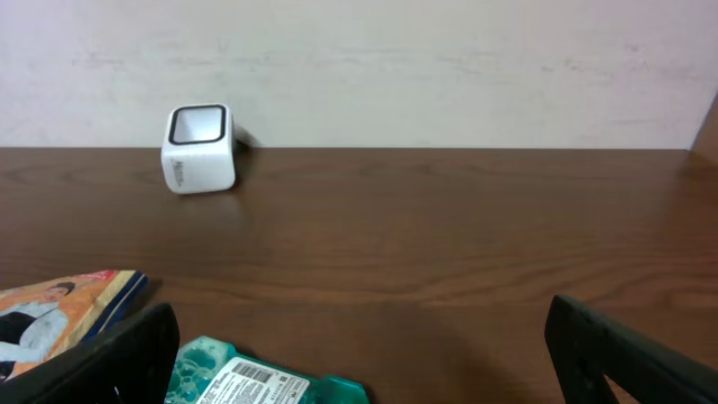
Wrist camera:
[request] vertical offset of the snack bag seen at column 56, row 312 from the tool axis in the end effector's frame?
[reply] 9.9 centimetres down
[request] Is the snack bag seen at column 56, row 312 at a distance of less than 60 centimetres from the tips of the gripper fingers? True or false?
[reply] true
